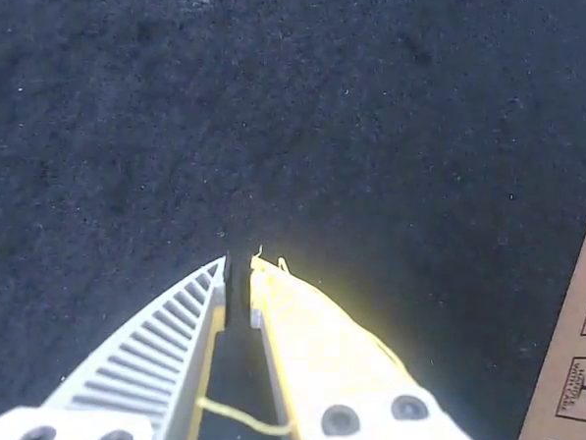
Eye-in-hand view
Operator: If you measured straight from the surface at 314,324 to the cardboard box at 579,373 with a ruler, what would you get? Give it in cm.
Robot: 11.7
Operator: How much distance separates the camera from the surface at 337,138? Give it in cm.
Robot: 19.3
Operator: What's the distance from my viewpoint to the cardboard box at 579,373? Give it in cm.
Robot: 16.3
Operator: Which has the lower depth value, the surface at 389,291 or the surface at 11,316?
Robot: surface at 11,316
